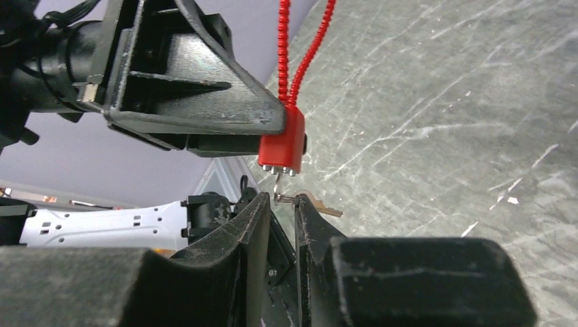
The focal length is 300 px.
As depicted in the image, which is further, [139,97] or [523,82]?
[523,82]

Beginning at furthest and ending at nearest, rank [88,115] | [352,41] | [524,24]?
[88,115] > [352,41] > [524,24]

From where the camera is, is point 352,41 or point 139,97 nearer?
point 139,97

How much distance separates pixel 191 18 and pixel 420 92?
12.56 inches

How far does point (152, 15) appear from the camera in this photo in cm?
15.4

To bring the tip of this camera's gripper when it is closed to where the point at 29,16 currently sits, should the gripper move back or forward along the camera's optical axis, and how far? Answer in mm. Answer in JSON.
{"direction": "forward", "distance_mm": 21}

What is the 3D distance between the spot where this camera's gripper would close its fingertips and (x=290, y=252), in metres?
0.355

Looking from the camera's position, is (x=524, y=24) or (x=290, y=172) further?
(x=524, y=24)

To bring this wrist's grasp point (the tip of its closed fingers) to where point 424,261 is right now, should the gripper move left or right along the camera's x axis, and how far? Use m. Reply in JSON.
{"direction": "right", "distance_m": 0.020}

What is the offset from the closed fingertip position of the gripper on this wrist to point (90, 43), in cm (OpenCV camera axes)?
(-11.2, -8.7, 2.0)

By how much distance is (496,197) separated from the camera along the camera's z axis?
29.2cm

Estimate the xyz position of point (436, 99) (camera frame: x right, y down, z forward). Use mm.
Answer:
(176, -78, 364)

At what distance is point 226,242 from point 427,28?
42.5cm

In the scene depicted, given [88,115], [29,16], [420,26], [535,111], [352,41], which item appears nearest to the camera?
[29,16]

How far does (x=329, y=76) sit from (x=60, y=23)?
0.401m

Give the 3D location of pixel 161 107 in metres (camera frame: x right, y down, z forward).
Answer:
(-0.068, -0.028, 0.152)

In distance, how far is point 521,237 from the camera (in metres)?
0.270

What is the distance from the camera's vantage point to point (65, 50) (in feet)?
0.560

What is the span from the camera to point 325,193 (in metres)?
0.458

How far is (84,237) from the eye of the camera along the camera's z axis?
15.00 inches

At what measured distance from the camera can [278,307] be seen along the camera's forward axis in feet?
1.519

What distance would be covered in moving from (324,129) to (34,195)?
0.641 meters

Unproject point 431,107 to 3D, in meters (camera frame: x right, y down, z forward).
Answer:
(0.171, -0.067, 0.366)

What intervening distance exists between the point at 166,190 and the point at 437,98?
661 millimetres

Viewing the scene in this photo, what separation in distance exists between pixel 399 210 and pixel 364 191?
0.191 feet

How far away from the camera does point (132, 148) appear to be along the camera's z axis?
2.167ft

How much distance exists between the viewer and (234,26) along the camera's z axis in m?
0.596
